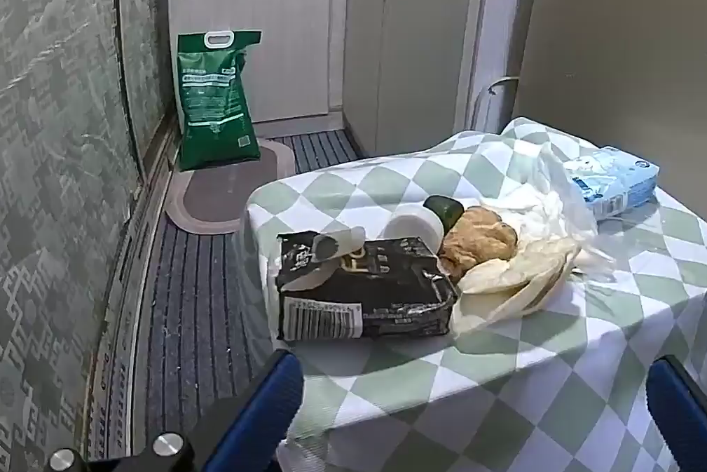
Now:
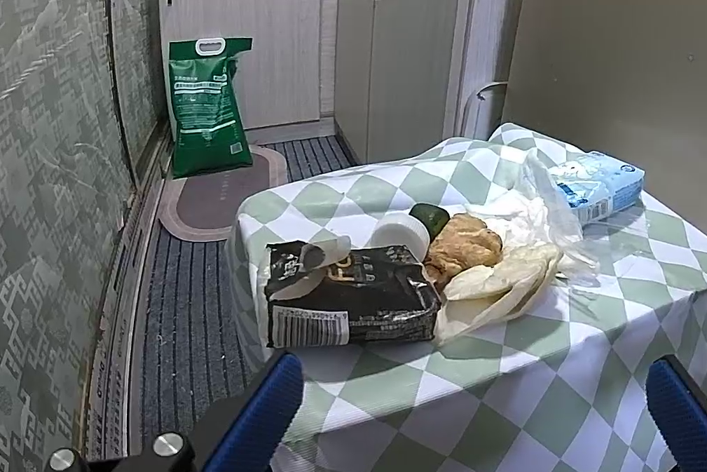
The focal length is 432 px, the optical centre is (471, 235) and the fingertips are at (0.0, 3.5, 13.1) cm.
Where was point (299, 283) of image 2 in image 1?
[312, 274]
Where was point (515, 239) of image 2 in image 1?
[530, 233]
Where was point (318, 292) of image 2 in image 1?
[331, 284]
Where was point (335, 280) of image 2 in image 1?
[348, 272]
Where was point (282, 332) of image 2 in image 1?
[293, 324]
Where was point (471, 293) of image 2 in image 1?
[488, 287]
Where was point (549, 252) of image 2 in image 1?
[567, 246]
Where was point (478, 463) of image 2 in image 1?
[491, 461]
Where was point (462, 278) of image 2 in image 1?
[478, 271]
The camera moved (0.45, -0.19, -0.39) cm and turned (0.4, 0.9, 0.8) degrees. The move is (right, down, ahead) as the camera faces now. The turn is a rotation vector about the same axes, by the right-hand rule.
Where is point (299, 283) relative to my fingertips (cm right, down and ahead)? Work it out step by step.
Same point in image 1: (312, 274)
Lens distortion: small
Without the rotation = (312, 274) rotated by (-0.4, -0.9, -0.8) degrees = (305, 280)
Shift in x = 305 - 299 = 6 px, too small to triangulate
Estimated depth: about 15.7 cm
Right of the camera: about -6.6 cm
Down from the camera: about 1.8 cm
Offset = (right, down, depth) - fingertips = (-6.6, 1.8, 15.7) - (0.0, 3.5, 13.1) = (-6.6, -1.7, 2.6) cm
Would closing now pinch that exact spot? no
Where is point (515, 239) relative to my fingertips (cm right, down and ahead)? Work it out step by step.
Same point in image 1: (530, 233)
Lens distortion: small
Without the rotation = (530, 233) rotated by (-0.4, -0.9, -0.8) degrees = (523, 235)
Shift in x = 523 - 515 = 8 px, too small to triangulate
Estimated depth: about 24.9 cm
Right of the camera = (x - centre x) * depth / focal length = (515 - 471) * 24.9 / 432 = 2.5 cm
Down from the camera = (y - centre y) * depth / focal length = (239 - 235) * 24.9 / 432 = 0.2 cm
Offset = (right, down, depth) - fingertips = (2.5, 0.2, 24.9) - (0.0, 3.5, 13.1) = (2.5, -3.3, 11.8) cm
Would closing now pinch that exact spot? no
